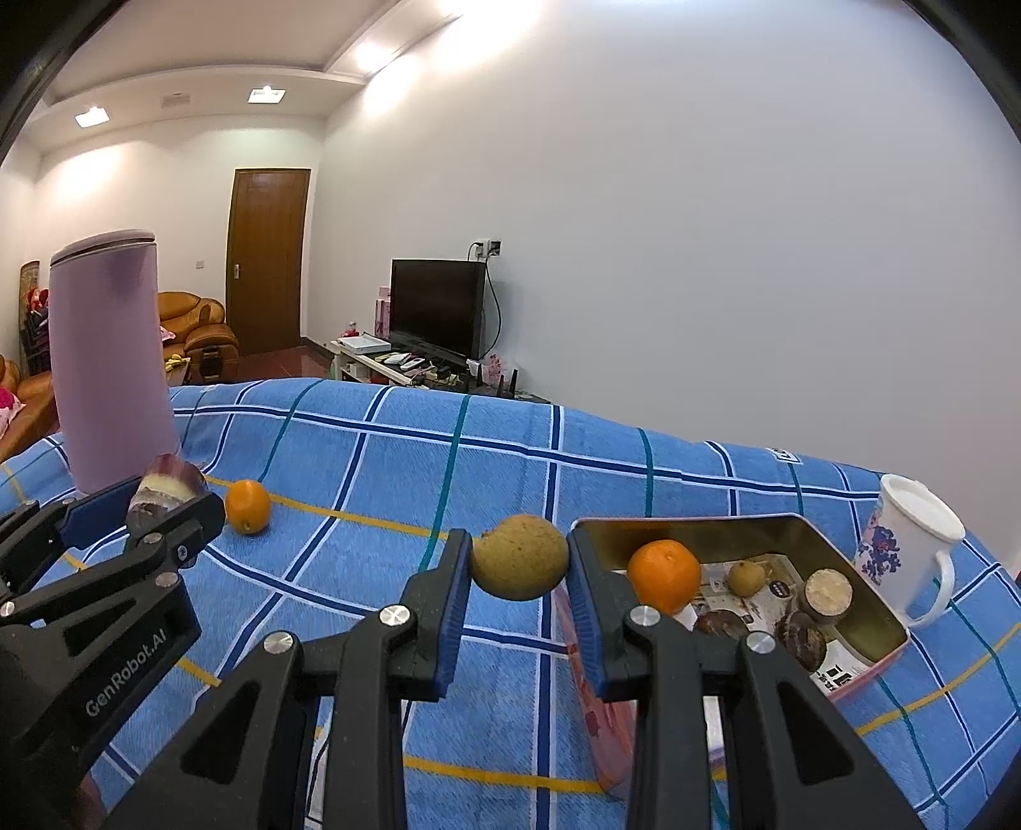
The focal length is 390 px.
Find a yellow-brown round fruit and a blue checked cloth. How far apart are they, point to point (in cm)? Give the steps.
Yellow-brown round fruit: pixel (519, 560), depth ≈ 10.3 cm
Blue checked cloth: pixel (409, 465), depth ≈ 29.6 cm
Difference in the image plane ≈ 8.3 cm
Depth difference = 29.6 − 10.3 = 19.3 cm
Total distance = √(difference in the image plane² + depth difference²) = √(8.3² + 19.3²) = 21.0 cm
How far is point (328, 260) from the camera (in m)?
3.136
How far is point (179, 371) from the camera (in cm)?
153.3
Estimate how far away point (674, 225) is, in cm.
110.0
